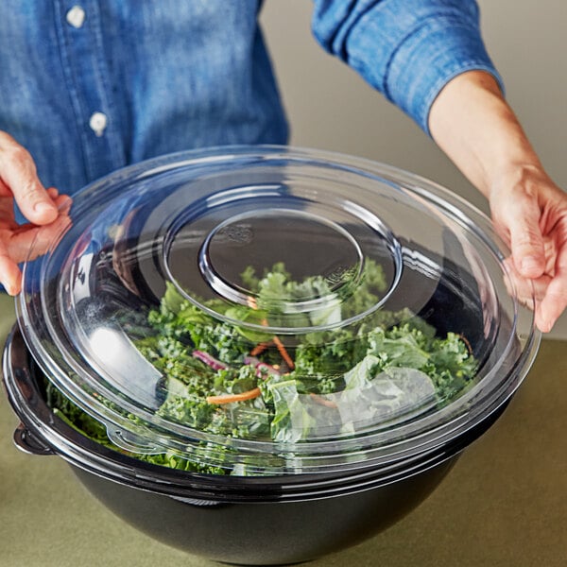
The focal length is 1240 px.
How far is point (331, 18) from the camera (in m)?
1.144
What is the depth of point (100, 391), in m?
0.751
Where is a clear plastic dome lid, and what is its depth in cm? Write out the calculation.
Position in the image: (276, 313)
Opposite edges: (23, 294), (533, 328)
Size in pixels = √((533 − 23)² + (328 − 294)²) = 511 px
Real size ≈ 32.8 cm
Distance from the camera = focal length × real size / size in pixels = 1240 × 32.8 / 511 = 79.6 cm
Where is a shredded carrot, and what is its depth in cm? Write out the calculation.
Position in the image: (234, 397)
Opposite edges: (207, 401), (261, 392)
Size in pixels = √((261 − 207)² + (401 − 392)²) = 55 px
Real size ≈ 3.3 cm
Distance from the camera = focal length × real size / size in pixels = 1240 × 3.3 / 55 = 74.4 cm
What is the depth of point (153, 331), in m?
0.779
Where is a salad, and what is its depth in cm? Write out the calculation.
Position in the image: (288, 364)
Opposite edges: (46, 386), (470, 349)
Size in pixels = √((470 − 46)² + (386 − 349)²) = 426 px
Real size ≈ 26.1 cm
Distance from the camera = focal length × real size / size in pixels = 1240 × 26.1 / 426 = 76.0 cm
